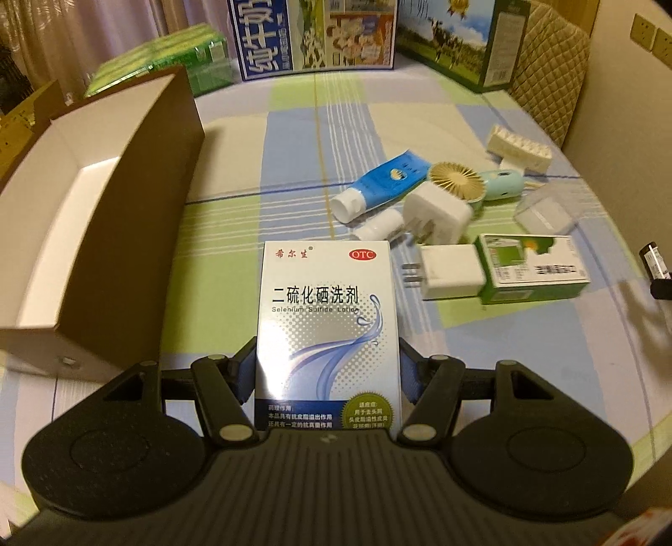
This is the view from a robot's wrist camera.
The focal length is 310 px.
**Quick one: depth of pixel (316, 93) in meters?**
0.442 meters

**camera to the open brown box at (84, 201) longer than camera to pixel (305, 476)?**
yes

**I'd like to know which is nearer the camera: pixel (581, 213) or pixel (420, 204).**
pixel (420, 204)

**Can you tell how far the blue tube at (381, 189) is from the camera in meters?**
0.302 meters

